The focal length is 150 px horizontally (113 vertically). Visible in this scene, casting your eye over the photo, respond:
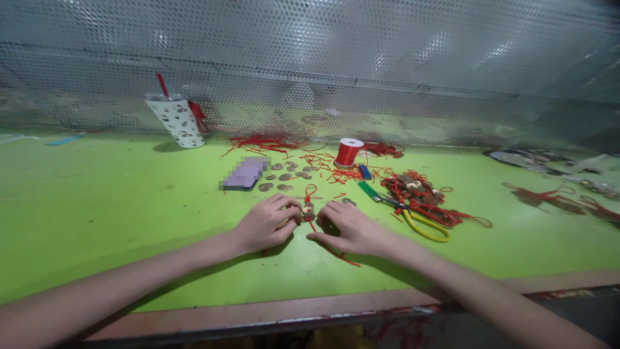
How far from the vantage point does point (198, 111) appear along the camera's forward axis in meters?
0.449

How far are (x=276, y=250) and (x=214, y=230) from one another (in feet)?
0.397

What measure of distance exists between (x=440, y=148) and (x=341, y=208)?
75.1 cm

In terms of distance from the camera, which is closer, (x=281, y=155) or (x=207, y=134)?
(x=281, y=155)

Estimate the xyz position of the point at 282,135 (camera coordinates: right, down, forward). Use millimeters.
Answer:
(-121, -203, 606)

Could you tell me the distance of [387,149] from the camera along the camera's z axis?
610 millimetres

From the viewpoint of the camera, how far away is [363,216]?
25.6 centimetres

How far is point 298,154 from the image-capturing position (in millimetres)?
523

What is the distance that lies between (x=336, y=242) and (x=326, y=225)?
44mm

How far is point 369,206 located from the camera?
0.345 m

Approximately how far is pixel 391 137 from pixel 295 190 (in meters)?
0.654

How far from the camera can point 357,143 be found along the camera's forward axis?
44.6cm

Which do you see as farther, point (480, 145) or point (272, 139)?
point (480, 145)

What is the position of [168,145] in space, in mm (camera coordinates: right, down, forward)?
(-458, -121, 486)

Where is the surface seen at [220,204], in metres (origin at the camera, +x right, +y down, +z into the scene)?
(-0.189, 0.084, 0.313)

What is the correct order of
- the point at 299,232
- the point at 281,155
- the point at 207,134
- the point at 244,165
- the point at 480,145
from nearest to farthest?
the point at 299,232 < the point at 244,165 < the point at 281,155 < the point at 207,134 < the point at 480,145

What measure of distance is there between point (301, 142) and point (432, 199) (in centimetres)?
47.8

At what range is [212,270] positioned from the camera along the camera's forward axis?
0.678 feet

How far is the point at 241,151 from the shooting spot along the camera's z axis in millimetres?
504

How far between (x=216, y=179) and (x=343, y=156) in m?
0.354

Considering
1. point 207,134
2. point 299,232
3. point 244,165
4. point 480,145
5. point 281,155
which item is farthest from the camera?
point 480,145

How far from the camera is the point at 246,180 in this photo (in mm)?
368

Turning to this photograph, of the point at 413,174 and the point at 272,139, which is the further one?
the point at 272,139
